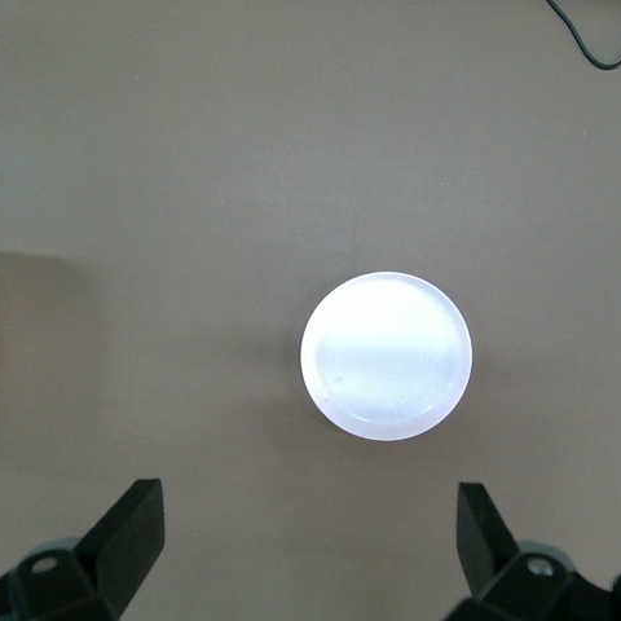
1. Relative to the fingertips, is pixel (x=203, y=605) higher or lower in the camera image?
lower
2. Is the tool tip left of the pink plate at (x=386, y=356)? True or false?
true
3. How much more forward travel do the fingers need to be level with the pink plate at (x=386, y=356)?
386 mm
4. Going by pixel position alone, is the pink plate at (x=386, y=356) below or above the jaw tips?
above
